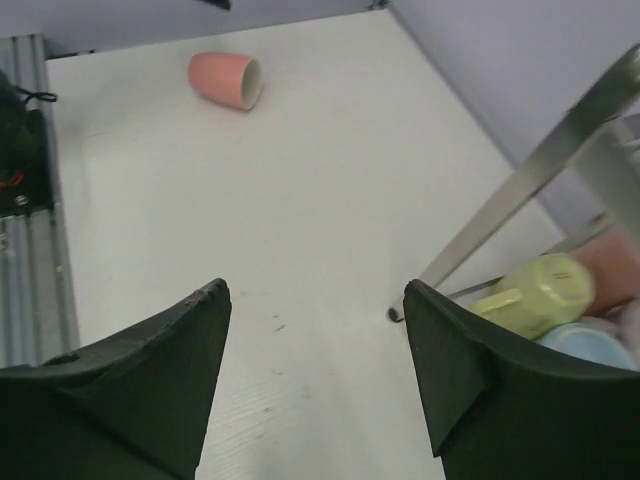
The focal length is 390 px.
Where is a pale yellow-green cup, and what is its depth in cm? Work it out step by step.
Position in the image: (547, 292)
Opposite edges: (517, 268), (548, 330)
Size in pixels = √((548 - 517)² + (330 - 268)²) = 69 px
Actual size ≈ 7.1 cm
Depth = focal length × actual size / size in pixels = 390 × 7.1 / 69 = 40.1 cm
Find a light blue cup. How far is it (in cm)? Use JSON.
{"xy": [581, 340], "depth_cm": 38.8}
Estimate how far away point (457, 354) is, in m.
0.095
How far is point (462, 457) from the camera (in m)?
0.092
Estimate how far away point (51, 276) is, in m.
0.506
